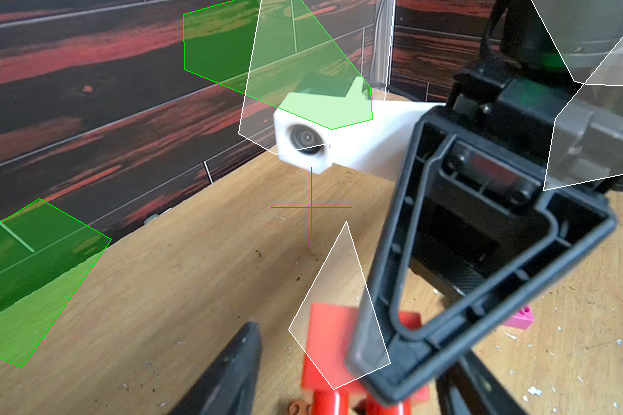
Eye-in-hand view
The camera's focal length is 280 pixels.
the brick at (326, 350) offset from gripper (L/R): Left 0.4 cm
